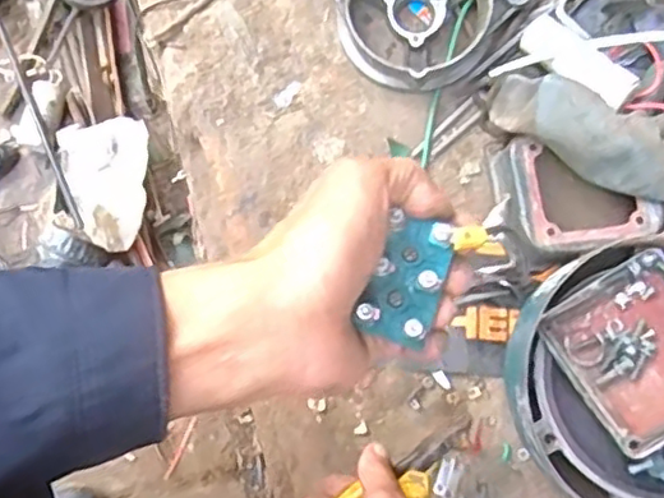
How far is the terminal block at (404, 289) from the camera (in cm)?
33.5
